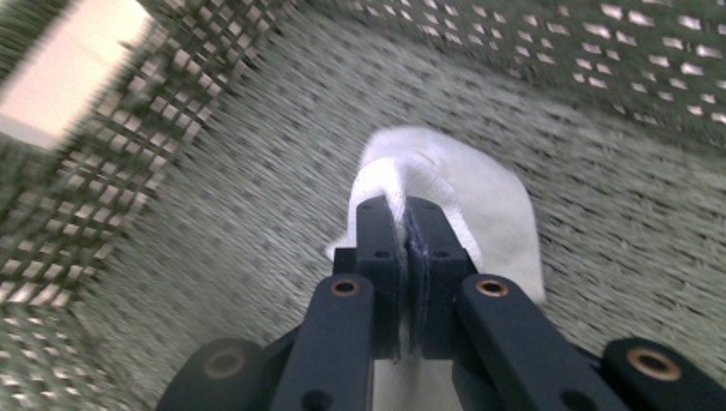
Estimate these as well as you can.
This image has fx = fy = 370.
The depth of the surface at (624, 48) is 152 millimetres.
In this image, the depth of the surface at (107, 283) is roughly 221 millimetres.
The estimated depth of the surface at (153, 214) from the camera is 226 millimetres.
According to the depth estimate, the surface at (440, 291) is 76 millimetres from the camera.
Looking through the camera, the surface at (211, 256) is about 210 millimetres away.
